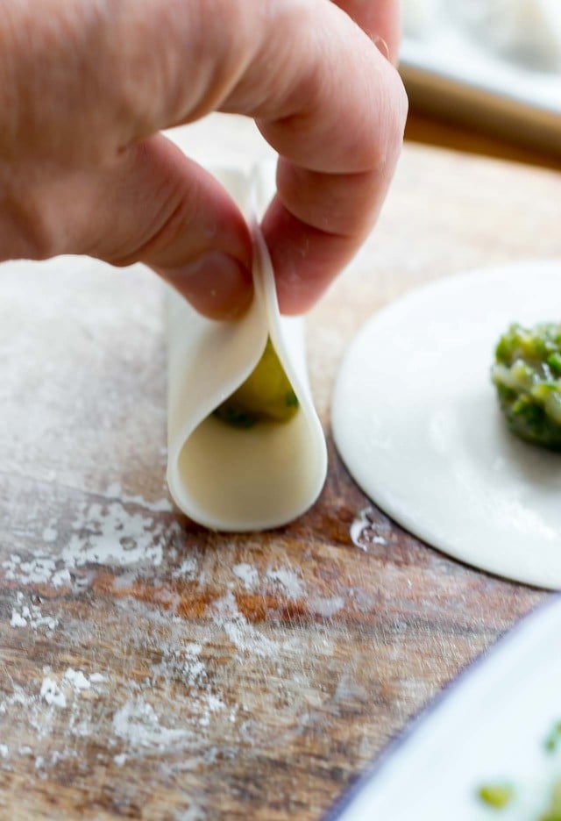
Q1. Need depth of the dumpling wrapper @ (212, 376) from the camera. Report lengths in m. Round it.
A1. Approx. 0.22 metres

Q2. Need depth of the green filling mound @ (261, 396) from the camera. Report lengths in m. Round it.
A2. Approx. 0.23 metres

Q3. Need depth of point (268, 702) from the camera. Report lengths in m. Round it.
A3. Approx. 0.19 metres

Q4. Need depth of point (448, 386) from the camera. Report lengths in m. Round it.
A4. Approx. 0.24 metres

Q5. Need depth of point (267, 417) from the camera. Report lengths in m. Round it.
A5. Approx. 0.23 metres

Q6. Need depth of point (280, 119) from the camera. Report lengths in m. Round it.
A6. Approx. 0.18 metres

